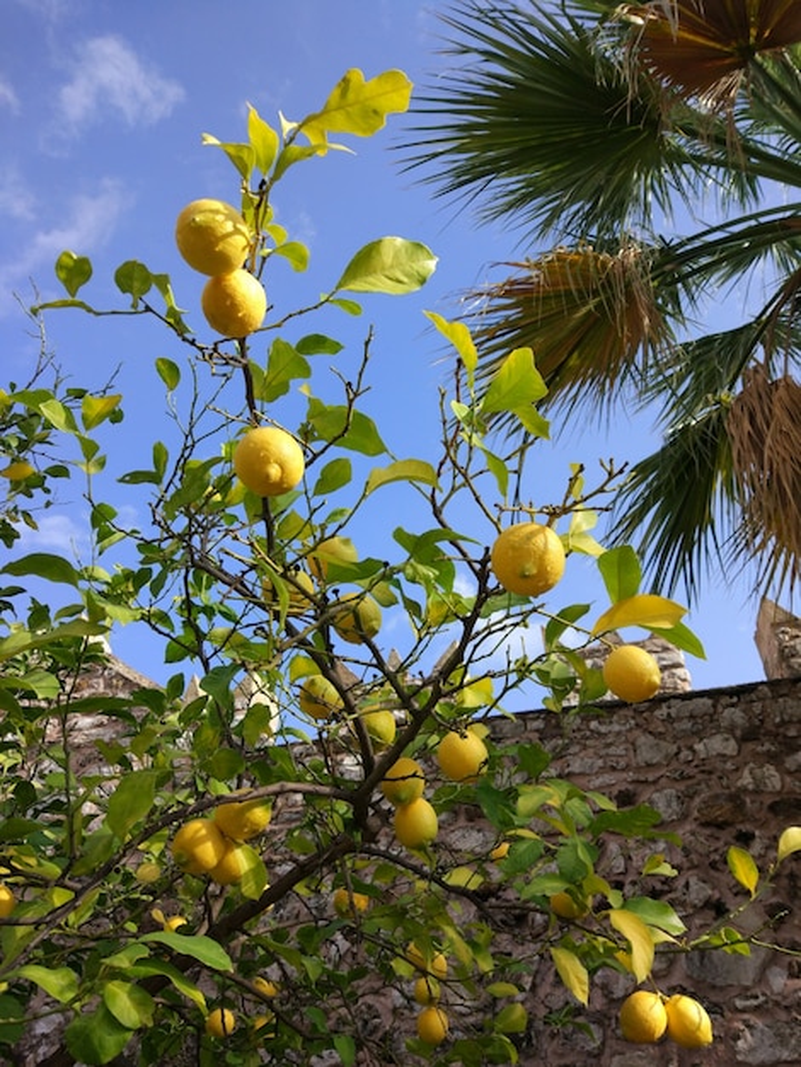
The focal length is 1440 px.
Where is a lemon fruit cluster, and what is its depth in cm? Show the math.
Location: (222, 266)
Opposite edges: (200, 200), (246, 336)
Span in pixels = sqrt((246 - 200)**2 + (336 - 200)**2) = 144 px
Real span ~ 12.0 cm
Distance from the camera = focal length * real span / span in pixels = 1440 * 12.0 / 144 = 120.0 cm
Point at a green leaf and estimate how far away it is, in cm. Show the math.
Location: (358, 104)
Opposite edges: (304, 132), (409, 82)
Span in pixels = sqrt((409 - 304)**2 + (132 - 82)**2) = 116 px
Real span ~ 9.6 cm
Distance from the camera = focal length * real span / span in pixels = 1440 * 9.6 / 116 = 119.2 cm
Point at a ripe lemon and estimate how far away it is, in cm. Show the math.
Location: (212, 236)
Opposite edges: (186, 205), (239, 266)
Span in pixels = sqrt((239 - 186)**2 + (266 - 205)**2) = 81 px
Real span ~ 6.6 cm
Distance from the camera = focal length * real span / span in pixels = 1440 * 6.6 / 81 = 117.3 cm
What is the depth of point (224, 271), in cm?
120.6
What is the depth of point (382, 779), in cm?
156.6
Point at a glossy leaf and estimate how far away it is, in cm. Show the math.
Location: (389, 268)
Opposite edges: (336, 283), (435, 258)
Span in pixels = sqrt((435 - 336)**2 + (283 - 258)**2) = 102 px
Real span ~ 8.9 cm
Distance from the camera = focal length * real span / span in pixels = 1440 * 8.9 / 102 = 125.6 cm
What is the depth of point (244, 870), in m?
1.498
